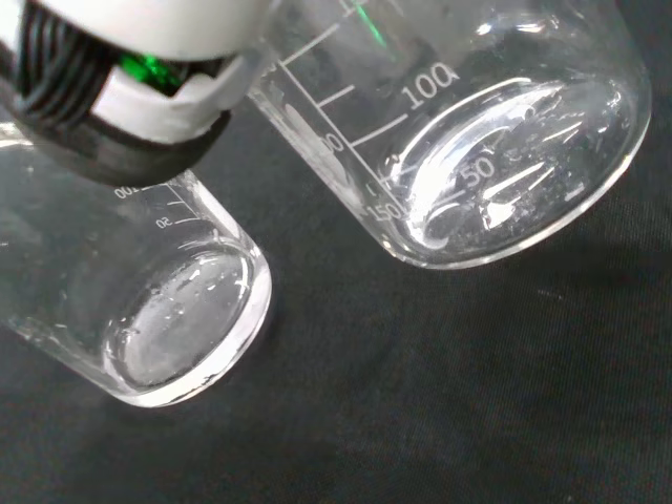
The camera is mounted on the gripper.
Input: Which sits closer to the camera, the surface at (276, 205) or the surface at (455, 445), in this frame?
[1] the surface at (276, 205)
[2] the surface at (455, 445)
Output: [2] the surface at (455, 445)
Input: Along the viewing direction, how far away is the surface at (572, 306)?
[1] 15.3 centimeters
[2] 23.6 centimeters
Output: [1] 15.3 centimeters
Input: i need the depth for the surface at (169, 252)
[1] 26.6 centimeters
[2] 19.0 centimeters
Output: [2] 19.0 centimeters
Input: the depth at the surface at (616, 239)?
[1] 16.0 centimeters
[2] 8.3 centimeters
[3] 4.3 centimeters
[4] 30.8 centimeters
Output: [1] 16.0 centimeters
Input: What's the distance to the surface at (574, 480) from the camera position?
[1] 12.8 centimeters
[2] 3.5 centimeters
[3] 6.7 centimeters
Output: [1] 12.8 centimeters
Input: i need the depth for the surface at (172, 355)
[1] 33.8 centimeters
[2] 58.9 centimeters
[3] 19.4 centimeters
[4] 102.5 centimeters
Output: [3] 19.4 centimeters
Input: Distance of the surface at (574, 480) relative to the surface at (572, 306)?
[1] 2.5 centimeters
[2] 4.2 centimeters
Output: [2] 4.2 centimeters
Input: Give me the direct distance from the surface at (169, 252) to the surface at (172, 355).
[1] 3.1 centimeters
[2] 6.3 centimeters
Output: [1] 3.1 centimeters
